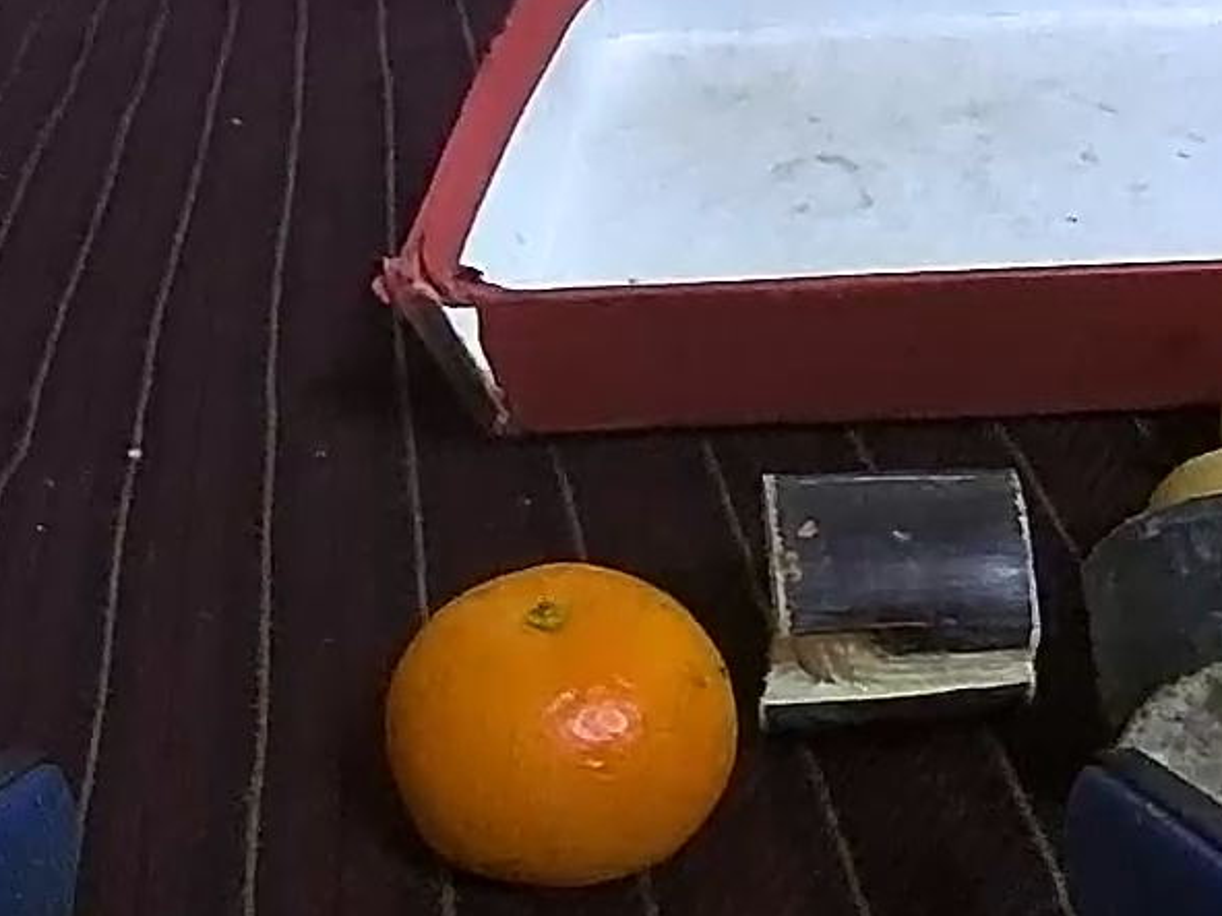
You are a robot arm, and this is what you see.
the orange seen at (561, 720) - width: 0.04 m
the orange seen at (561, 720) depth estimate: 0.17 m
